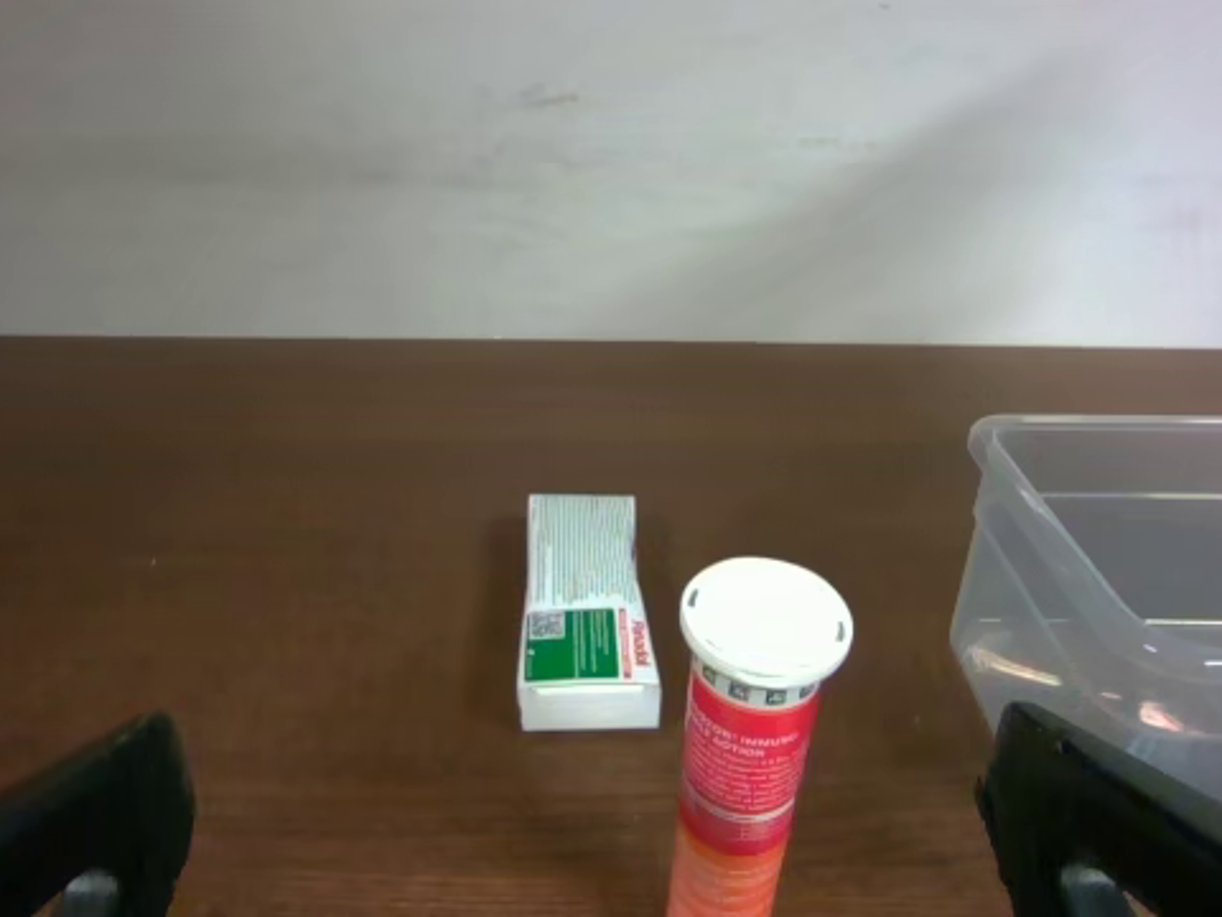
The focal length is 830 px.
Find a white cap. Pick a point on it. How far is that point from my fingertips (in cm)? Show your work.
Where the fingertips would meet: pixel (586, 752), depth ≈ 9.5 cm
White cap: pixel (765, 615), depth ≈ 16.3 cm
Ahead = object depth − fingertip depth = 16.3 − 9.5 = 6.8 cm
Right of the fingertips ≈ 3.5 cm
Down from the fingertips ≈ -0.3 cm
Distance = √(ahead² + right² + down²) = √(6.8² + 3.5² + (-0.3)²) = 7.7 cm
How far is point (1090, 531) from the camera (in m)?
0.329
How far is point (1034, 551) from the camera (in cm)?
26.9
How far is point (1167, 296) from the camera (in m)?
0.605
